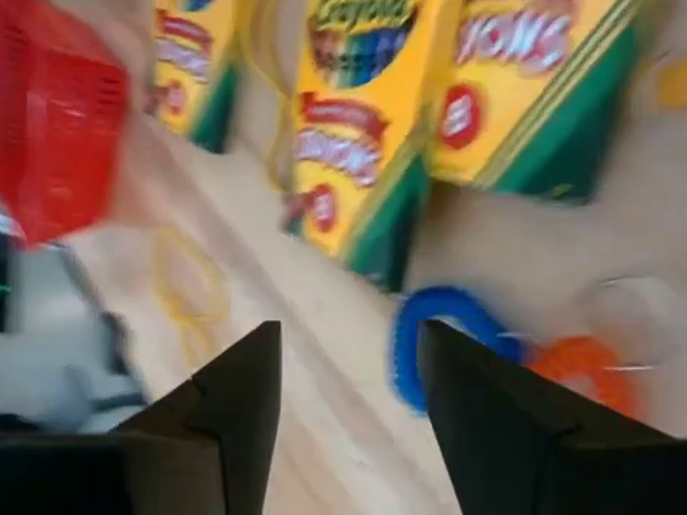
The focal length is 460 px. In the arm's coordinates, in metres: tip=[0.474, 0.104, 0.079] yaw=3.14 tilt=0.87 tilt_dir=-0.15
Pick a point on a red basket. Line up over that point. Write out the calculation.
Red basket: pixel (55, 77)
Going straight down, the gripper lands at: (498, 282)
Gap right in the image ≈ -0.231 m
Gap up in the image ≈ 0.081 m
Image right, in the arm's axes = (cos(yaw), sin(yaw)) = (cos(3.14), sin(3.14)) = (-1.000, 0.002)
Image up, in the arm's axes = (-sin(yaw), cos(yaw)) = (-0.002, -1.000)
Move = gap right × image right + gap up × image up = -0.231 × (-1.000, 0.002) + 0.081 × (-0.002, -1.000) = (0.231, -0.081) m
Goal = tip + move = (0.474, 0.104) + (0.231, -0.081) = (0.705, 0.023) m
Length of the move = √(0.231² + (-0.081)²) = 0.245 m
Lined up already (within 0.02 m)? 0.245 ≥ 0.02, so no
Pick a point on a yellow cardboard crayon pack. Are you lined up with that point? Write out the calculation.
Yellow cardboard crayon pack: pixel (377, 52)
Going straight down, the gripper lands at: (498, 282)
Gap right in the image ≈ -0.033 m
Gap up in the image ≈ 0.072 m
Image right, in the arm's axes = (cos(yaw), sin(yaw)) = (cos(3.14), sin(3.14)) = (-1.000, 0.002)
Image up, in the arm's axes = (-sin(yaw), cos(yaw)) = (-0.002, -1.000)
Move = gap right × image right + gap up × image up = -0.033 × (-1.000, 0.002) + 0.072 × (-0.002, -1.000) = (0.033, -0.072) m
Goal = tip + move = (0.474, 0.104) + (0.033, -0.072) = (0.507, 0.032) m
Length of the move = √(0.033² + (-0.072)²) = 0.079 m
Lined up (within 0.02 m)? 0.079 ≥ 0.02, so no
